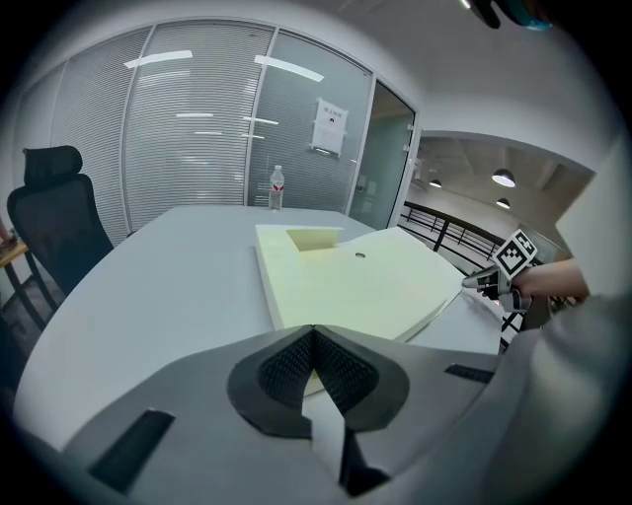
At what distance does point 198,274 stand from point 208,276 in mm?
21

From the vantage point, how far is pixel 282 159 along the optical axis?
1123 millimetres

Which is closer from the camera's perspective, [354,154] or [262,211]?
[262,211]

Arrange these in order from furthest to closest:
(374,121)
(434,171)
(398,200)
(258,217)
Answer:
1. (434,171)
2. (398,200)
3. (374,121)
4. (258,217)

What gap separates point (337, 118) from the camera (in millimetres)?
1100

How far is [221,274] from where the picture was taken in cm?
23.2

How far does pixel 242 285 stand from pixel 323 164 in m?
1.416

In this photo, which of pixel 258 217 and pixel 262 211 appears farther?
pixel 262 211

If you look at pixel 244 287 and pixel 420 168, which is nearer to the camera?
pixel 244 287

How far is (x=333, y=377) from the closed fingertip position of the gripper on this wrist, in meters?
0.041

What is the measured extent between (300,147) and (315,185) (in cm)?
38.1

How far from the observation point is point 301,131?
1.058 meters

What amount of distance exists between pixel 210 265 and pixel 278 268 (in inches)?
6.47

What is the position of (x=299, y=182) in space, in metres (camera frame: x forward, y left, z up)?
(1.290, 0.126, 0.658)

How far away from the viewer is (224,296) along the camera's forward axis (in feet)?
0.631

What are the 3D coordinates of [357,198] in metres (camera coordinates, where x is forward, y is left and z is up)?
(1.788, -0.571, 0.708)

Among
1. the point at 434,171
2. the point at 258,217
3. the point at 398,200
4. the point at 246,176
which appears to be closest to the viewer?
the point at 258,217

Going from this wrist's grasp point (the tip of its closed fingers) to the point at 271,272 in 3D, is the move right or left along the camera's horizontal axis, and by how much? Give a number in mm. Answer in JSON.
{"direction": "left", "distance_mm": 57}

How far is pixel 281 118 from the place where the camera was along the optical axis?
3.095 ft

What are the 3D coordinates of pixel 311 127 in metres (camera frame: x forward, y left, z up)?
(1.069, 0.015, 1.110)

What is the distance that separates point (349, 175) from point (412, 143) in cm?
121.4

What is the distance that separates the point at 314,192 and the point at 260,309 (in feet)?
4.555

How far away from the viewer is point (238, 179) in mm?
1040

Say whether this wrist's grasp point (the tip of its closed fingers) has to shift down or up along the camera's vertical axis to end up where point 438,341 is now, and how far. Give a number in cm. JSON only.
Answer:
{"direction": "down", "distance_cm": 8.1}

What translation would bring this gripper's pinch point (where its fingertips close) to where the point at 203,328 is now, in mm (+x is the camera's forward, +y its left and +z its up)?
(30, 136, -35)

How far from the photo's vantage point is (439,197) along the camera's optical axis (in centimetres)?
334.8

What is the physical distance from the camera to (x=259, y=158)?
103.8 centimetres
